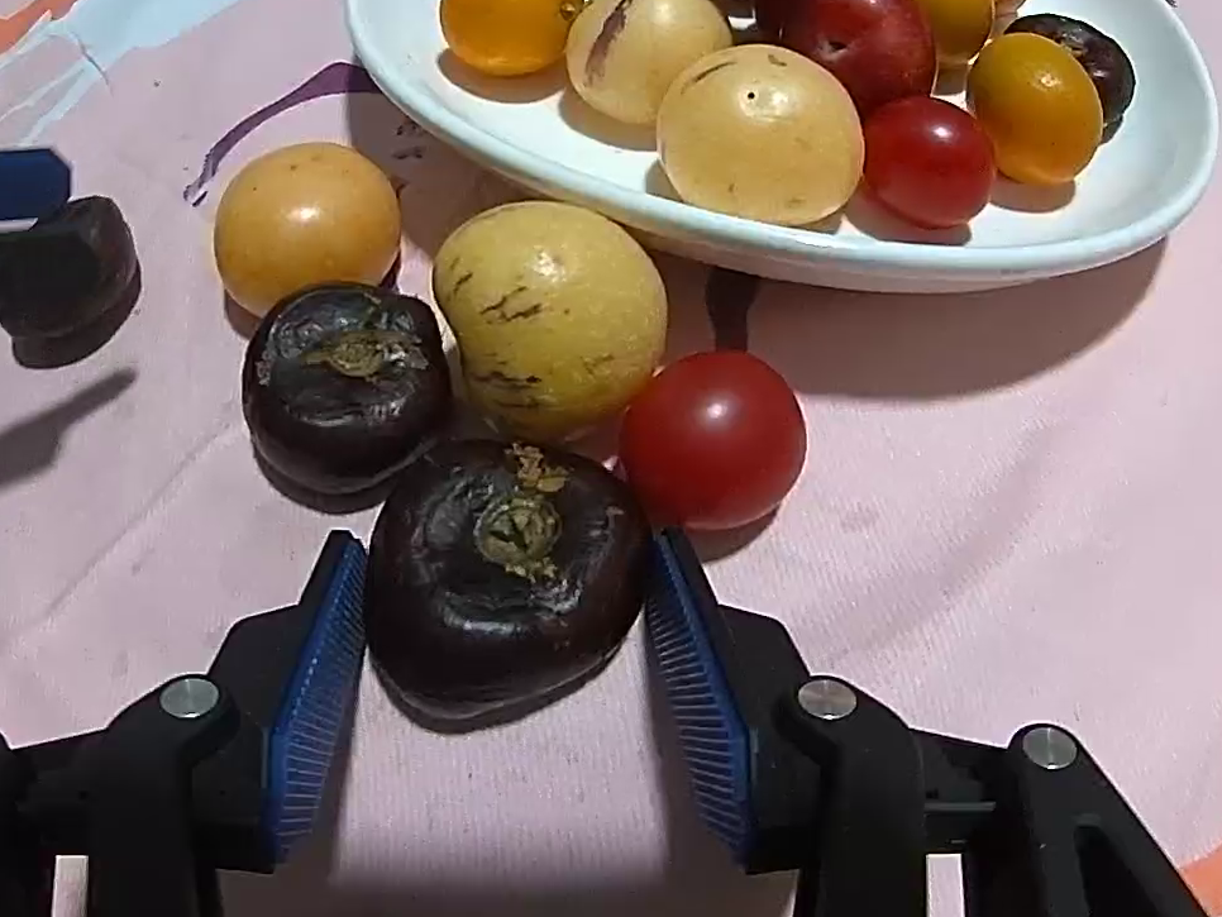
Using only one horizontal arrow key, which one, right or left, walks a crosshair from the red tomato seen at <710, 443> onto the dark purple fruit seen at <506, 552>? left
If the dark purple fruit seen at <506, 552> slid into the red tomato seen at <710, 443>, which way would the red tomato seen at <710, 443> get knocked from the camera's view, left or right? right
